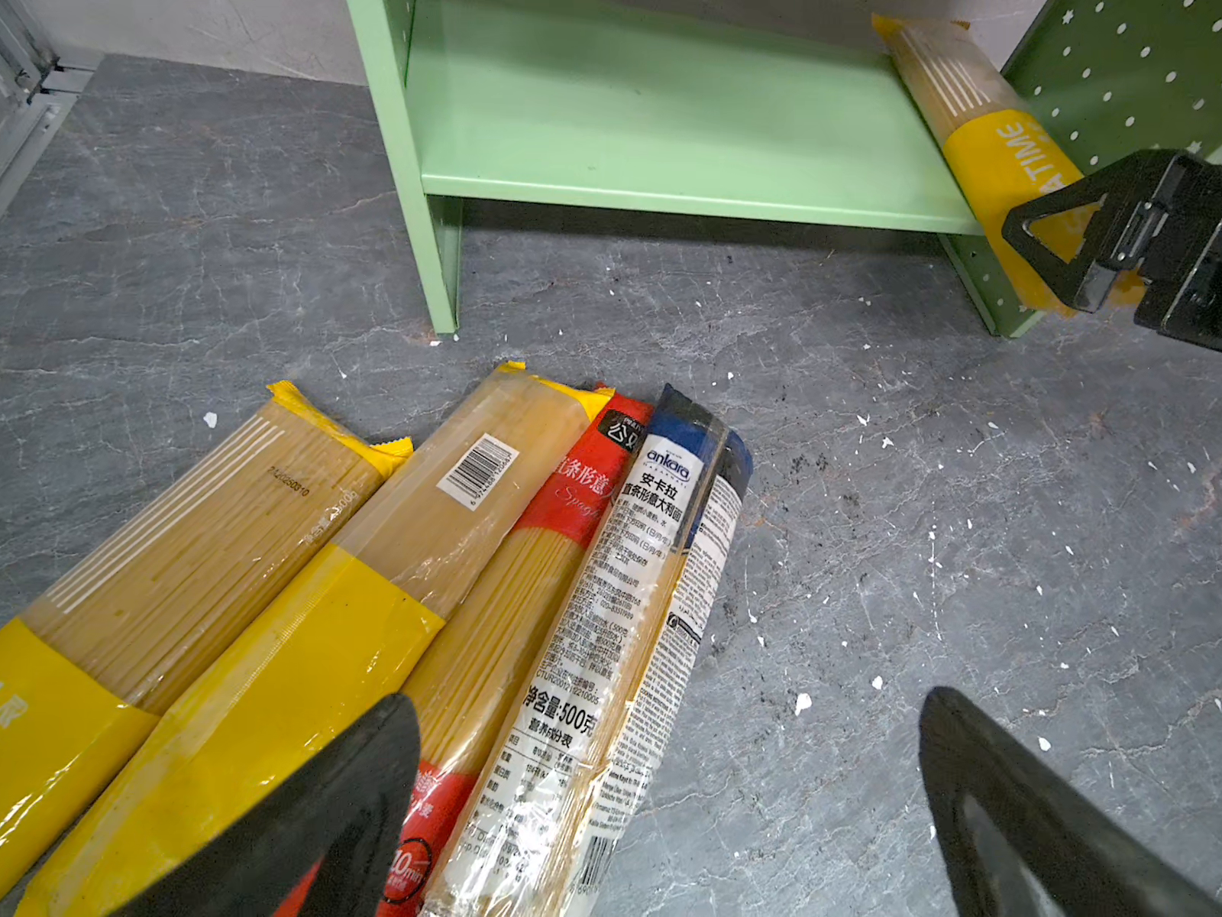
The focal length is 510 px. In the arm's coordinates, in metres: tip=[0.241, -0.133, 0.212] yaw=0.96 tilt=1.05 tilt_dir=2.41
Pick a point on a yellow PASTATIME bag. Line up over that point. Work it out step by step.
Yellow PASTATIME bag: at (78, 717)
Where the gripper would land: (590, 764)
Gap right in the image ≈ -0.207 m
Gap up in the image ≈ 0.016 m
Image right, in the arm's axes = (cos(yaw), sin(yaw)) = (cos(0.96), sin(0.96)) = (0.574, 0.819)
Image up, in the arm's axes = (-sin(yaw), cos(yaw)) = (-0.819, 0.574)
Move = gap right × image right + gap up × image up = -0.207 × (0.574, 0.819) + 0.016 × (-0.819, 0.574) = (-0.132, -0.160) m
New position = tip + move = (0.241, -0.133) + (-0.132, -0.160) = (0.109, -0.293) m
Distance to move = √((-0.132)² + (-0.160)²) = 0.207 m
Lined up already (within 0.02 m)? 0.207 ≥ 0.02, so no
